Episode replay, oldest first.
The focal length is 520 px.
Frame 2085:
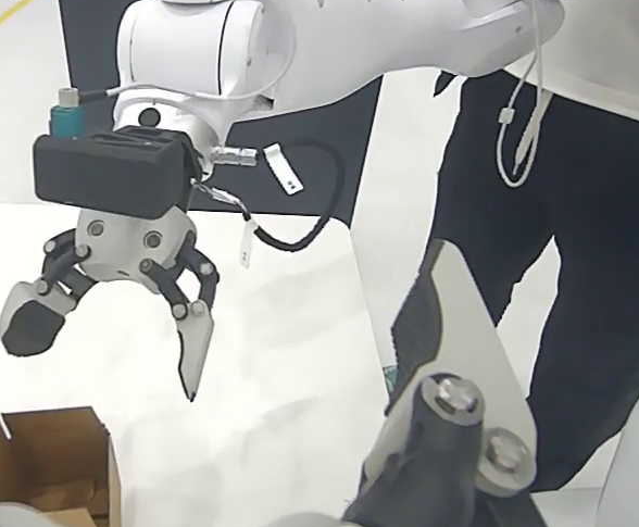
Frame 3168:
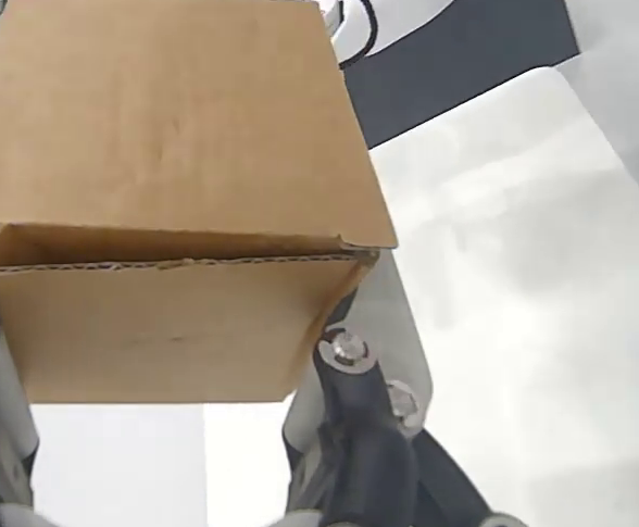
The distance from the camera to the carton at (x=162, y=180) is 0.094 m.
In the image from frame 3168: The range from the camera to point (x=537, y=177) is 0.697 m.
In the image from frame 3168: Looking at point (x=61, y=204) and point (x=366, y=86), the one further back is point (x=366, y=86).
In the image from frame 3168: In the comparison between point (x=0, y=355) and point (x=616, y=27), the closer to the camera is point (x=0, y=355).
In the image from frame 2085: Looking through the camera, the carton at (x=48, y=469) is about 0.401 m away.
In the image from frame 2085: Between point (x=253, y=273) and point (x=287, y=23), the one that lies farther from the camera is point (x=253, y=273).
